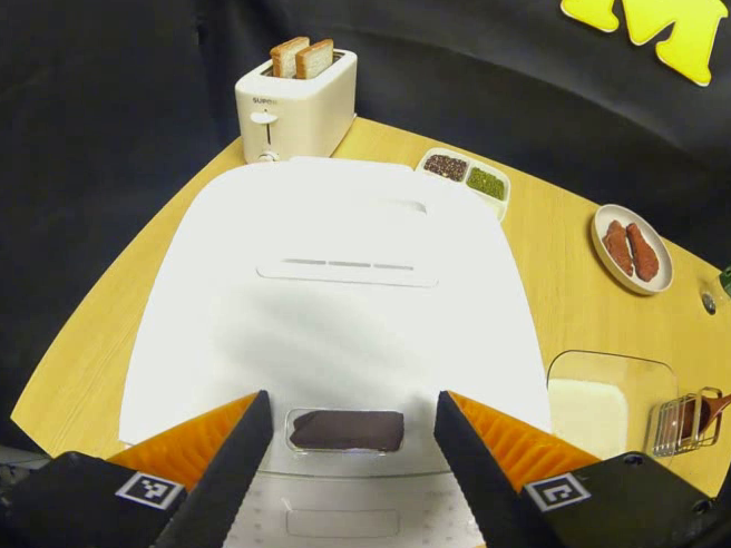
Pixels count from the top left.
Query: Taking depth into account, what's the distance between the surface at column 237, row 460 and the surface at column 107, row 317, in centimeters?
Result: approx. 33.3 centimeters
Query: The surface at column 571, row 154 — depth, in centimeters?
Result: approx. 58.7 centimeters
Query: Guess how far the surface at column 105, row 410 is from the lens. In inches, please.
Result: approx. 10.6 inches
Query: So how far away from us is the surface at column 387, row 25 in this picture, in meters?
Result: approx. 0.479 meters
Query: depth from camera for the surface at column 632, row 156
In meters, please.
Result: approx. 0.539 meters
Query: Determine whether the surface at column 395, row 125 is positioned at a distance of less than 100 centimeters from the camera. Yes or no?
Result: yes
